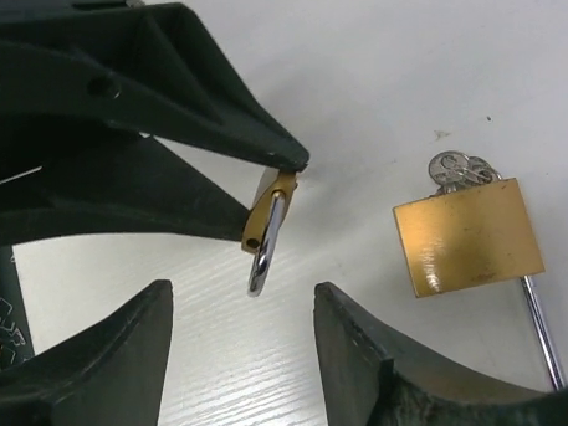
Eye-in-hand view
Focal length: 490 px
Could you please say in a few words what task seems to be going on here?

Handling brass padlocks

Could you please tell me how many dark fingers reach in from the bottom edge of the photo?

Two dark fingers reach in from the bottom edge.

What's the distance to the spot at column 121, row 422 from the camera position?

about 0.09 meters

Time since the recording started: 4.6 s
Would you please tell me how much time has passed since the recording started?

4.6 s

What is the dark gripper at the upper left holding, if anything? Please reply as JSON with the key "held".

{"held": "brass padlock"}

